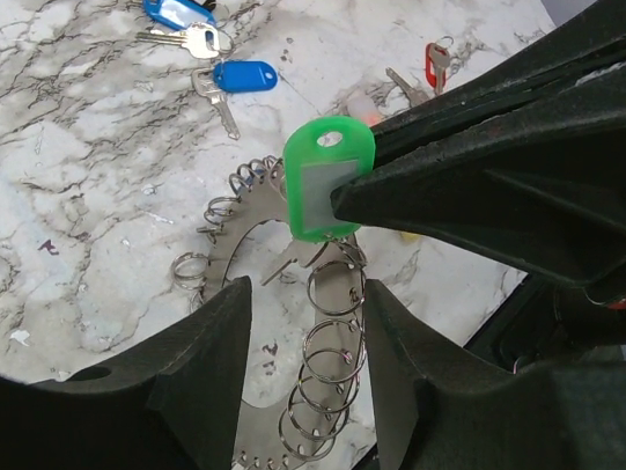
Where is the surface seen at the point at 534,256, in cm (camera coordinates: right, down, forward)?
(6.2, 0.6, 12.6)

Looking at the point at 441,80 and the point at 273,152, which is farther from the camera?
the point at 441,80

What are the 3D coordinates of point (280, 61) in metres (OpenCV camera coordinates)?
(-0.024, -0.130, 0.340)

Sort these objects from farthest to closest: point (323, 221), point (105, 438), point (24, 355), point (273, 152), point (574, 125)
point (273, 152)
point (24, 355)
point (323, 221)
point (574, 125)
point (105, 438)

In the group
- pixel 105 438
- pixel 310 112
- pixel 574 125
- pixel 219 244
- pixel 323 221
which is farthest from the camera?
pixel 310 112

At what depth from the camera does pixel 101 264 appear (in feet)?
0.828

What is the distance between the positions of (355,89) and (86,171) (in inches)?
8.32

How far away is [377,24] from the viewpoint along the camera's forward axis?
15.65 inches

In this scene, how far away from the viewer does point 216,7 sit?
1.071ft

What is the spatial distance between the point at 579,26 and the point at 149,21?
0.276 m

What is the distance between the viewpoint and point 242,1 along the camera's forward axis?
33.8 centimetres

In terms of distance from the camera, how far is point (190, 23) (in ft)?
1.009

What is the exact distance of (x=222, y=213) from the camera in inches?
11.36

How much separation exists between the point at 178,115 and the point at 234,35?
0.265 feet

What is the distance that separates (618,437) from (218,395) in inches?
3.55

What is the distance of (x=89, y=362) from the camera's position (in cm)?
23.8

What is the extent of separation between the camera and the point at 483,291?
0.376 meters

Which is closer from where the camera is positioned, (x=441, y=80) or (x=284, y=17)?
(x=284, y=17)

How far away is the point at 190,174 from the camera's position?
288 millimetres

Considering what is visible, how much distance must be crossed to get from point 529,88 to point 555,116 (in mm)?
12

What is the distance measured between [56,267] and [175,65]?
14.9 cm

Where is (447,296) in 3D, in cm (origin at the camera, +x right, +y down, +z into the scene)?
(10.7, 4.9, 35.7)
